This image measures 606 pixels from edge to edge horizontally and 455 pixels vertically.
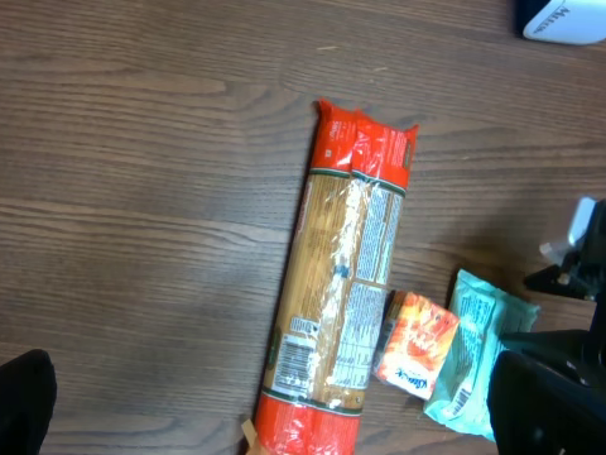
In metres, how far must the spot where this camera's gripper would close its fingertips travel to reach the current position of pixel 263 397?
0.251

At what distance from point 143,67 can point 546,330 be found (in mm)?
436

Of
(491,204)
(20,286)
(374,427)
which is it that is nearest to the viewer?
(20,286)

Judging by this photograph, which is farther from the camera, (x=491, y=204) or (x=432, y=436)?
(x=491, y=204)

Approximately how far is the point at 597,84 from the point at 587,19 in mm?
72

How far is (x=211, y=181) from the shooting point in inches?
13.60

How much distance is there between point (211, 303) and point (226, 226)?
0.216 ft

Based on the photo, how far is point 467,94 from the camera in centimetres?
40.6

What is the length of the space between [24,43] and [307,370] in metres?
0.354

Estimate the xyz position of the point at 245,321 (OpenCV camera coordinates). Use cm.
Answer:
(-4.9, 7.9, 34.2)

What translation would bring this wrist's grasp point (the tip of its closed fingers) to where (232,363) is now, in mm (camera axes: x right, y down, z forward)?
(-49, 79, 242)

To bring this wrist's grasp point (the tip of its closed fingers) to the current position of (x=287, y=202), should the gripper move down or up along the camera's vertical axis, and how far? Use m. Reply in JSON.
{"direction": "up", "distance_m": 0.056}

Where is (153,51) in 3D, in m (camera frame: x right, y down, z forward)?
(-0.130, -0.153, 0.344)

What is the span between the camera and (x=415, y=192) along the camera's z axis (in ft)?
1.263

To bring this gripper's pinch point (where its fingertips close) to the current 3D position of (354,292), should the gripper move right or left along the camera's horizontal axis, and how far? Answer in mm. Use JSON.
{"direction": "right", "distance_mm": 49}

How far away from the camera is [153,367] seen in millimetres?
323

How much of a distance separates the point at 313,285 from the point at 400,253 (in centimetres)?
9.8

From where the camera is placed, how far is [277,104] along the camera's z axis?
36.4cm

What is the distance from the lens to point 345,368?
320 millimetres

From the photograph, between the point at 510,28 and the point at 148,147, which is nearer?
the point at 148,147

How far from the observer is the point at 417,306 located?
346 millimetres

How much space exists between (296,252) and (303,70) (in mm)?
166

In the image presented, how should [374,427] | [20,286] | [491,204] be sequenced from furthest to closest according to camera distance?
1. [491,204]
2. [374,427]
3. [20,286]

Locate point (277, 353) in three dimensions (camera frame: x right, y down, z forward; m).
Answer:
(-0.021, 0.099, 0.323)

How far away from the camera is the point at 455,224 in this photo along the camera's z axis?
0.391 meters

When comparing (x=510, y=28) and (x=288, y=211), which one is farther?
(x=510, y=28)

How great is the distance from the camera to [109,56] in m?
0.336
